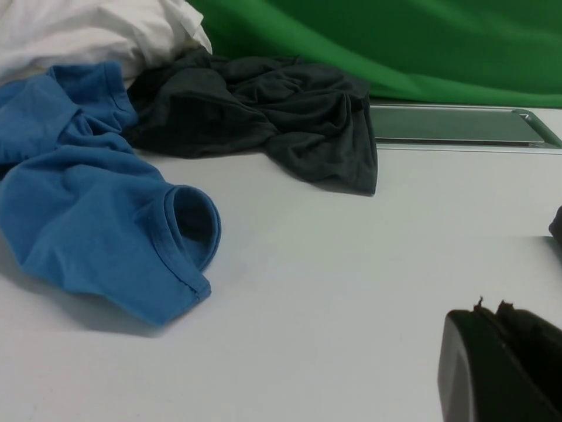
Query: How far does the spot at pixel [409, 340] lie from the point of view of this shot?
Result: about 32.3 centimeters
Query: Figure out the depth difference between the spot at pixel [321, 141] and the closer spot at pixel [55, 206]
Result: about 17.2 centimeters
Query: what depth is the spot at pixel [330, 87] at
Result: about 54.8 centimeters
